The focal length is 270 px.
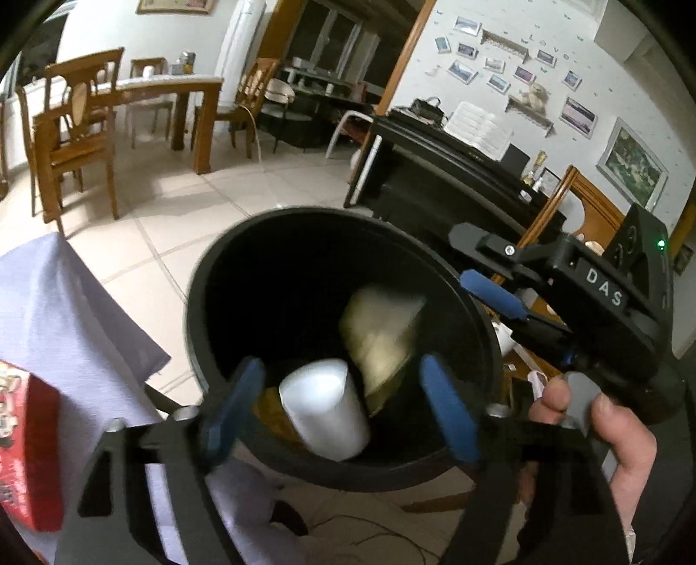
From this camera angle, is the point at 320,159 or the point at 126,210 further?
the point at 320,159

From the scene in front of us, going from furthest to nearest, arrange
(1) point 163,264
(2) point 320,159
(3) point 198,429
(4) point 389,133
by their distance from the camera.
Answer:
(2) point 320,159, (4) point 389,133, (1) point 163,264, (3) point 198,429

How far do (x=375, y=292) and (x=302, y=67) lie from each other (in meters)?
4.180

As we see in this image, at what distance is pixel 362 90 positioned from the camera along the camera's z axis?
3400 mm

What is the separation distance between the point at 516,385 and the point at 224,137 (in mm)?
3254

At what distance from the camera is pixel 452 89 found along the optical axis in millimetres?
1445

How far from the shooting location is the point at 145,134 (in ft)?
6.806

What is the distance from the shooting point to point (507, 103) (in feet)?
4.075

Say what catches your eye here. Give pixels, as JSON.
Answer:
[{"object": "white cup", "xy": [324, 415]}]

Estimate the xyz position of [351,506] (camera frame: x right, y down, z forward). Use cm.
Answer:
(2.8, 65.6, 61.2)

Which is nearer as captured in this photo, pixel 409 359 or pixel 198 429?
pixel 198 429

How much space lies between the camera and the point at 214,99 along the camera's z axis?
4.463 feet

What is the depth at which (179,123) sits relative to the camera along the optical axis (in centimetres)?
181.0

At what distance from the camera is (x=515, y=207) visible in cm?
117.8

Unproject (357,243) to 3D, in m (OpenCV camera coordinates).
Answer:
(0.017, -0.051, 0.294)

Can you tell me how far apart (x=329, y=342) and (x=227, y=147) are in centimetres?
270.2

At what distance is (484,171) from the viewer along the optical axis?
4.201ft

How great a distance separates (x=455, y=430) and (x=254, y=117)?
2.530m
